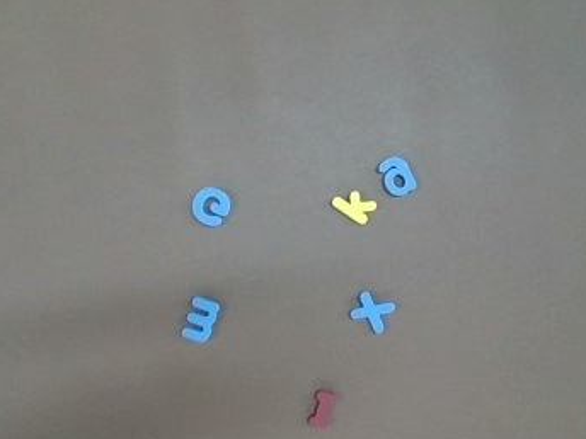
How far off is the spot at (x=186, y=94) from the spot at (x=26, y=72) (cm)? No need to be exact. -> 14
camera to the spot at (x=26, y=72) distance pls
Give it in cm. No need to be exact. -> 55
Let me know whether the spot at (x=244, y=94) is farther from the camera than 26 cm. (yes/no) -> yes
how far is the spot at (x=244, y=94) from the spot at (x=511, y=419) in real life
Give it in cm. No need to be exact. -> 36
